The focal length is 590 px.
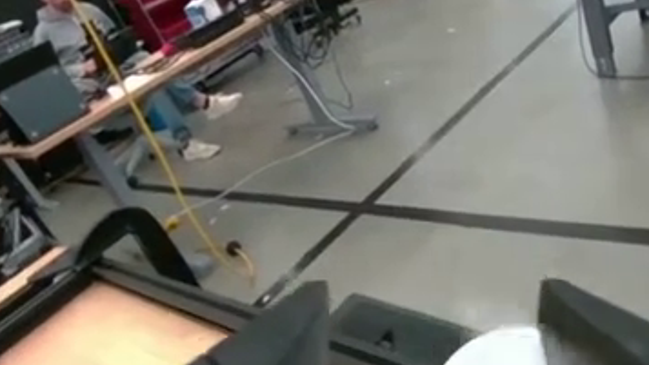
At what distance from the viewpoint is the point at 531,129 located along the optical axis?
230.5cm

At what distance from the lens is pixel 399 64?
3.773 meters

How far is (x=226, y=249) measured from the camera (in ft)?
8.231

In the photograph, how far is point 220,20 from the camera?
8.501ft

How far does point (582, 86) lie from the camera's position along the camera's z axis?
243.9 centimetres

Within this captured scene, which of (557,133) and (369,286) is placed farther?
(557,133)

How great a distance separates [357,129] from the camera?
3082mm

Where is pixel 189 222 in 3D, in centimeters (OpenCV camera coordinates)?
(-64.4, 19.6, 290.6)

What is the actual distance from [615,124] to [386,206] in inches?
35.48

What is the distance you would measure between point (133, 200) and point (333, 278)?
1054mm

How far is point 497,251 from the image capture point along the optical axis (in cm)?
174.4

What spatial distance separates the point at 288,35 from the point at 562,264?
1.870m

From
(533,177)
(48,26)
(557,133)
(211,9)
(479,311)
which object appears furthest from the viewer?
(48,26)

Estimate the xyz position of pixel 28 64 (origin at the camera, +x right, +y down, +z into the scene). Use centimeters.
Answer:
(-95.8, -38.2, 200.3)

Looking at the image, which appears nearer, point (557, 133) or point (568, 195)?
point (568, 195)

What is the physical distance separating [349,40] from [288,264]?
2.993 metres

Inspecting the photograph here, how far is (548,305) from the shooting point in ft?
0.321

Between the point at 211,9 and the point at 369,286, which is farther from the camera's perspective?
the point at 211,9

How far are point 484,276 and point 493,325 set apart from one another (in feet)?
0.676

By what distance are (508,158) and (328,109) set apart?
1.176 meters

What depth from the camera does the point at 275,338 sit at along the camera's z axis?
0.255ft

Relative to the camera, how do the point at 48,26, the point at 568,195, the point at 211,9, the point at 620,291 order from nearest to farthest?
the point at 620,291 < the point at 568,195 < the point at 211,9 < the point at 48,26

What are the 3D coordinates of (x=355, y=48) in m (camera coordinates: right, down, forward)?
(0.245, -1.024, 4.522)
